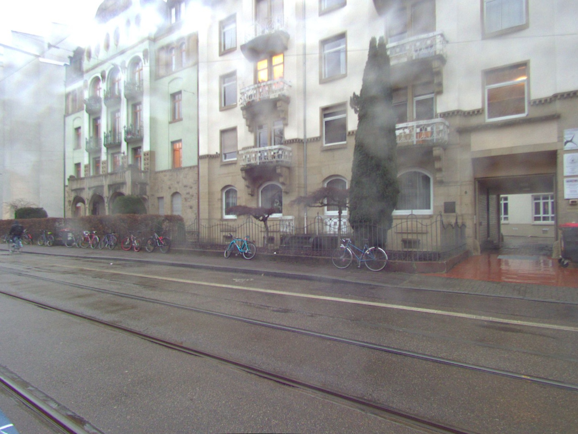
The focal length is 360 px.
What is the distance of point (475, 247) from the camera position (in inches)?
595

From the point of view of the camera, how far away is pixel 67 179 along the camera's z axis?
3472 centimetres

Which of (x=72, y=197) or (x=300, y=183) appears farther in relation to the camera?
(x=72, y=197)

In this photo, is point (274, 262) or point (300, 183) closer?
point (274, 262)

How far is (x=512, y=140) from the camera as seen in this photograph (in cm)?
1438

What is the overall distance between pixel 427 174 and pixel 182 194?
16246mm

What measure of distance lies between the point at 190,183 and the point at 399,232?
1453 centimetres

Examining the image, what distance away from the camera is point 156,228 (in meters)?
19.3

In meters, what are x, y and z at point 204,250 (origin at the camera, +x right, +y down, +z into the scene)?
(-3.81, 1.46, 15.94)

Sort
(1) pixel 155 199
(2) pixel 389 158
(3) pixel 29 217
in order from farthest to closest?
(3) pixel 29 217 → (1) pixel 155 199 → (2) pixel 389 158

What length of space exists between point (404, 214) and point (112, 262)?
12671 millimetres

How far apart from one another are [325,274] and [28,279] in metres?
8.47

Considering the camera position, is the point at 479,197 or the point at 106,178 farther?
the point at 106,178

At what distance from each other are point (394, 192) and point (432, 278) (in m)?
2.88

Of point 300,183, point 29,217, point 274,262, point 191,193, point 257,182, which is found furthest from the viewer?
point 29,217

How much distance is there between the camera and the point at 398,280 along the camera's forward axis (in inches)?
399

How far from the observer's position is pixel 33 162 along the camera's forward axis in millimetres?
44243

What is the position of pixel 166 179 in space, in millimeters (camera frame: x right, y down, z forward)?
(-9081, -2692, 26085)

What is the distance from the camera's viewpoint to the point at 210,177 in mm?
23467

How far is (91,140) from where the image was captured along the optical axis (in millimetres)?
30297

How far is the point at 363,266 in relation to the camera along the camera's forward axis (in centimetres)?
1129

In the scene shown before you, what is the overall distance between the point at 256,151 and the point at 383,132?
9143mm

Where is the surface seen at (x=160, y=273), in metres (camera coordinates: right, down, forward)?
(-4.02, 1.73, 11.01)
